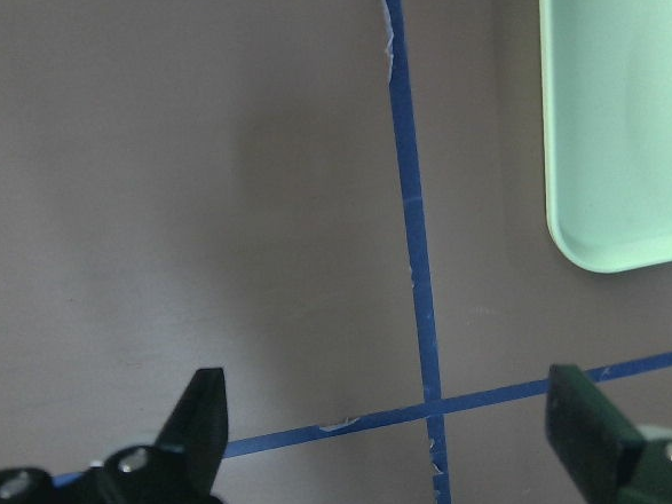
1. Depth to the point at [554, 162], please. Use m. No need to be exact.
about 0.25m
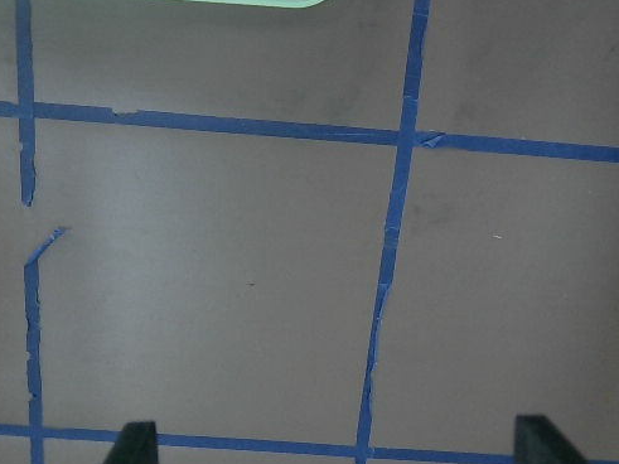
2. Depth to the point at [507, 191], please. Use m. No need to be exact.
about 0.39m
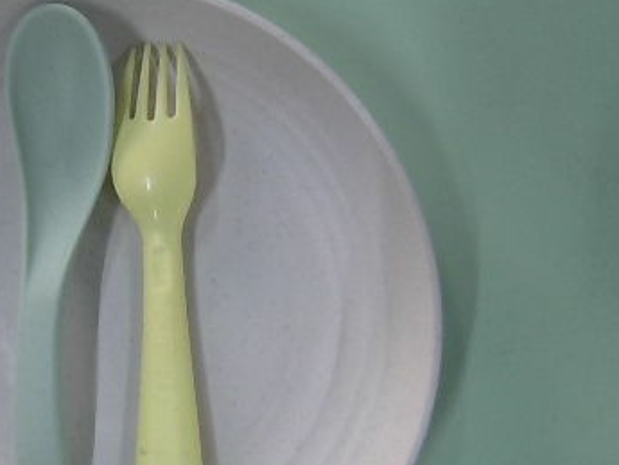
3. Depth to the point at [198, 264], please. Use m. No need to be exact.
about 0.26m
